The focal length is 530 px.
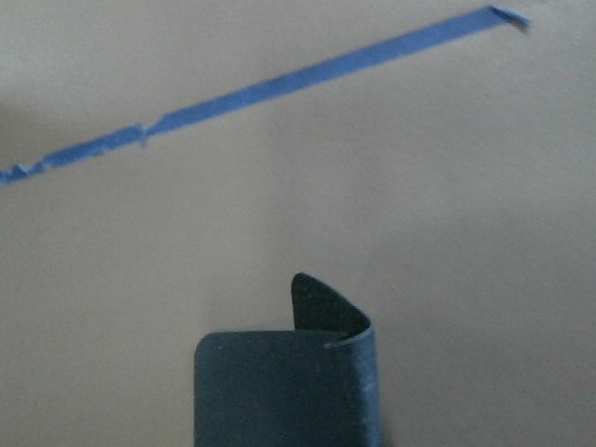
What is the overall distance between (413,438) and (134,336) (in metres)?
0.14

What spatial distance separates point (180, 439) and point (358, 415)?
0.10m

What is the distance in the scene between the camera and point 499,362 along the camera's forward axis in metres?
0.20

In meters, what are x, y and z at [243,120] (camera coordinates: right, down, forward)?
(-0.026, -0.050, 0.258)

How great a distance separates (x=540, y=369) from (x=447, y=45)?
0.451ft

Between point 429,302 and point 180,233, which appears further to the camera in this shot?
point 180,233

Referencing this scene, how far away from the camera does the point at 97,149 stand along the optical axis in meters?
0.29

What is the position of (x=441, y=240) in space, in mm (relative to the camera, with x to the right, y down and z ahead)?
(58, 7, 213)

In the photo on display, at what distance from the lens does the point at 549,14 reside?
209 mm

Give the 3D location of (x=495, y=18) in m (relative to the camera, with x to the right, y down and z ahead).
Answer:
(0.083, -0.086, 0.217)

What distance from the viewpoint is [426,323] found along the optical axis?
21.0cm

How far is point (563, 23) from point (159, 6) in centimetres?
20.4

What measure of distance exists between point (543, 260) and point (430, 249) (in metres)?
0.04

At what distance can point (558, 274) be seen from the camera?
192 millimetres

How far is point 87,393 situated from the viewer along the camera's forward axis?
0.27 metres

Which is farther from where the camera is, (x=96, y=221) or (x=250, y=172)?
(x=96, y=221)

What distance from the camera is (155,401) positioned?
253mm

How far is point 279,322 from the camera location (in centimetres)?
23.4

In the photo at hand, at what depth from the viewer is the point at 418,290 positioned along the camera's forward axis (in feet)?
0.70

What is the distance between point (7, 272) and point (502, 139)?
0.879 ft

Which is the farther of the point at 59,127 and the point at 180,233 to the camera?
the point at 59,127

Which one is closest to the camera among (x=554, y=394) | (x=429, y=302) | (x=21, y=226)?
(x=554, y=394)

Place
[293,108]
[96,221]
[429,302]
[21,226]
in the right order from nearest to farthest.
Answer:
[429,302] < [293,108] < [96,221] < [21,226]
